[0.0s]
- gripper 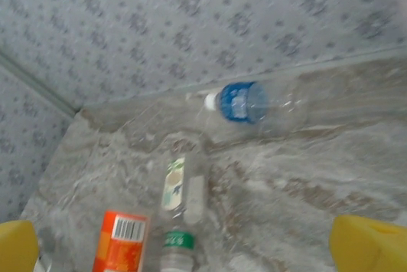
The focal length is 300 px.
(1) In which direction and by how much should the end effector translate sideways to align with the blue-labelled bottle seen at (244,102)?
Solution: 0.093 m to the right
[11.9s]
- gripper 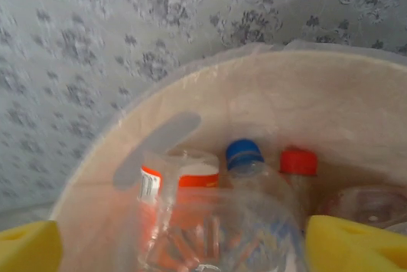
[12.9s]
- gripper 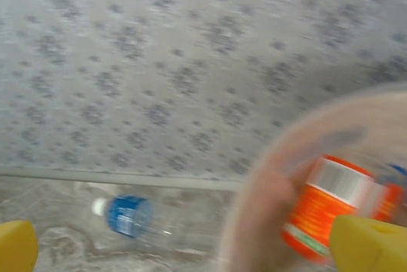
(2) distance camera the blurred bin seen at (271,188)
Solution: 0.206 m
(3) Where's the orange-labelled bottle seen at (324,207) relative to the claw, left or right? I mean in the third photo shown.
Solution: Right
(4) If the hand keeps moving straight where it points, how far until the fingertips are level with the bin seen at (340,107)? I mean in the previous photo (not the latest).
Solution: 0.123 m
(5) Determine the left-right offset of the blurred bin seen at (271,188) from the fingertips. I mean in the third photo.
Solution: 0.062 m to the right
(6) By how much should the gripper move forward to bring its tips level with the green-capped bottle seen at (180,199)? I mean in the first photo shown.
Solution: 0.242 m
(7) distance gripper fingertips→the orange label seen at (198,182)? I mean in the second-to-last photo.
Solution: 0.113 m
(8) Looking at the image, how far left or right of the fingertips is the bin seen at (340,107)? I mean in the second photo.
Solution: 0.112 m to the right
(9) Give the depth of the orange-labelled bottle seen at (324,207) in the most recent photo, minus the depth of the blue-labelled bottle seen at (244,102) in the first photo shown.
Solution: -0.216 m
